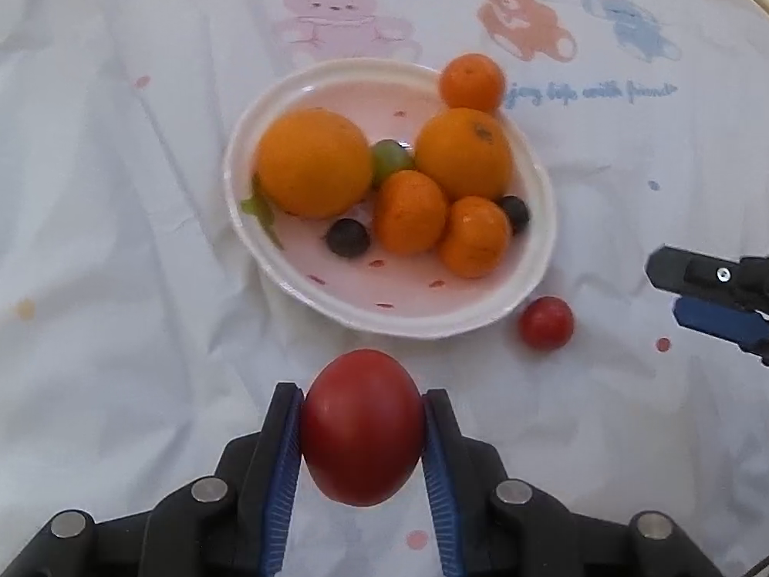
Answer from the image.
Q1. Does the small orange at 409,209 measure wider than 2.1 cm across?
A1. Yes.

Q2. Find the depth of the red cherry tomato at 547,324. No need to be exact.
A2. Approximately 25 cm.

